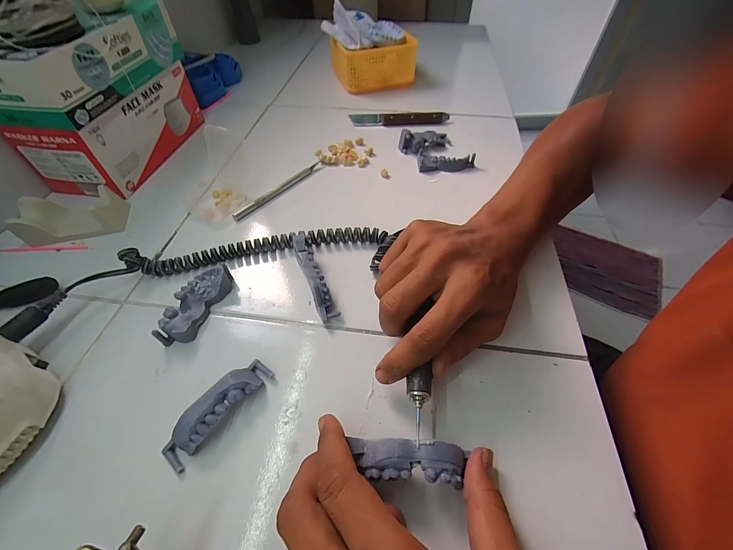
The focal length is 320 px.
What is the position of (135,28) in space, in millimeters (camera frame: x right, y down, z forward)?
(-251, -268, 345)

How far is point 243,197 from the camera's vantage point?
37.7 cm

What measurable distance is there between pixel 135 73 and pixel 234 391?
37.8 centimetres

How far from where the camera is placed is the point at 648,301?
1140mm

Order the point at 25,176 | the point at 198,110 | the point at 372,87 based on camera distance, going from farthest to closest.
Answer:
the point at 372,87 > the point at 198,110 > the point at 25,176

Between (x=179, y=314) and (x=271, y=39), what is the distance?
32.59 inches

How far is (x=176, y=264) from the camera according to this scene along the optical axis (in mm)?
306

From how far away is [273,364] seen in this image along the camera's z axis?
0.254 m

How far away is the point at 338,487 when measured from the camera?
0.493ft

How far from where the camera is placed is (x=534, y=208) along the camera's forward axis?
0.287 metres

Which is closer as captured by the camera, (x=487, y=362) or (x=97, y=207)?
(x=487, y=362)

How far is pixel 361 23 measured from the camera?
1.813 ft

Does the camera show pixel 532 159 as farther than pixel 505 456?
Yes

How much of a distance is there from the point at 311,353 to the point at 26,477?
0.199m

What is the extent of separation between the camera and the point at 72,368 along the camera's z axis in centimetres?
25.1

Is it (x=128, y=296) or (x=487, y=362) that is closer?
(x=487, y=362)

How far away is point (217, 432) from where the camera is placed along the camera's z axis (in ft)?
0.732

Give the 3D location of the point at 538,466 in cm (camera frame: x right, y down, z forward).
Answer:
(11.3, 12.5, 20.8)

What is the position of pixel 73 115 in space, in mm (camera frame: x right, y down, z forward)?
(-279, -152, 303)

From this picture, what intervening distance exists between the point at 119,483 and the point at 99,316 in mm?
147

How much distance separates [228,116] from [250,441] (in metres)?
0.534

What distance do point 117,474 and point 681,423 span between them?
15.93 inches

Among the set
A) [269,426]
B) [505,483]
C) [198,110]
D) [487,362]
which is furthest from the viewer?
[198,110]
